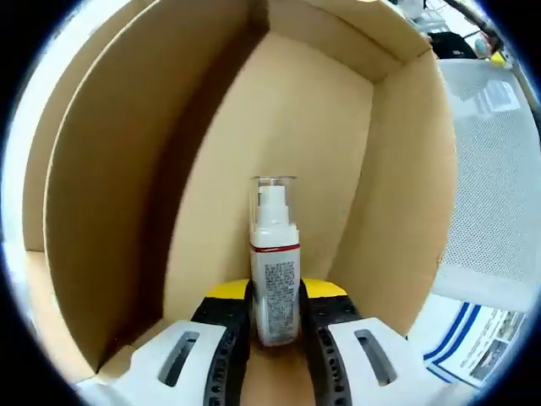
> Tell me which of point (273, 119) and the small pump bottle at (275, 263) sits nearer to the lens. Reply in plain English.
When point (273, 119) and the small pump bottle at (275, 263) are compared by distance to the camera, the closer is the small pump bottle at (275, 263).
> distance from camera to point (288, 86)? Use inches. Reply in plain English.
From where the picture was taken, point (288, 86) is about 4.9 in away.
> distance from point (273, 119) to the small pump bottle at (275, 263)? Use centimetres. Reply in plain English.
The segment joining point (273, 119) and the small pump bottle at (275, 263) has a length of 9.9 cm.
